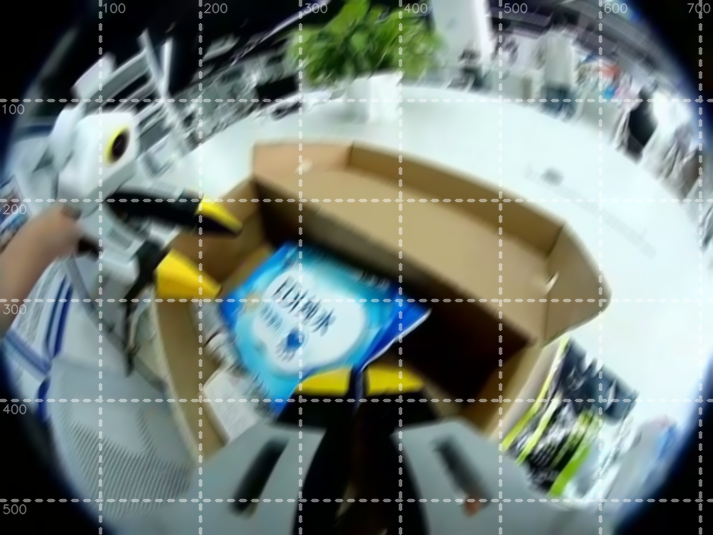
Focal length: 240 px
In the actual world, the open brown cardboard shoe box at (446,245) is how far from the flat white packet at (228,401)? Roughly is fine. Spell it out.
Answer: seventeen centimetres
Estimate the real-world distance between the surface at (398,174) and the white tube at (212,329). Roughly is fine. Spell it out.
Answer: twenty-seven centimetres
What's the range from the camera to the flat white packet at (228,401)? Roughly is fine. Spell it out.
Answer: eleven centimetres
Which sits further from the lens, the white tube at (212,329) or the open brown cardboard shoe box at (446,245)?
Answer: the white tube
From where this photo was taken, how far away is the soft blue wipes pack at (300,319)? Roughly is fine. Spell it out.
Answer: sixteen centimetres
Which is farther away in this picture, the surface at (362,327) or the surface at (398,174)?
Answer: the surface at (398,174)
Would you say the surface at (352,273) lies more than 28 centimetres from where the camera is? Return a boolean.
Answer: false
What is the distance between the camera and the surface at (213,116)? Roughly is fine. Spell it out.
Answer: four hundred eight centimetres
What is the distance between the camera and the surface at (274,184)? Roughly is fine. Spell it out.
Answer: twenty-one centimetres
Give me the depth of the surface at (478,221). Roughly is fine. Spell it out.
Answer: twenty-two centimetres
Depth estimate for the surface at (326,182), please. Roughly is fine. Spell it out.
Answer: twenty-four centimetres
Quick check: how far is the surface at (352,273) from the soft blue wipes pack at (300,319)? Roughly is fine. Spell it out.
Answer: five centimetres
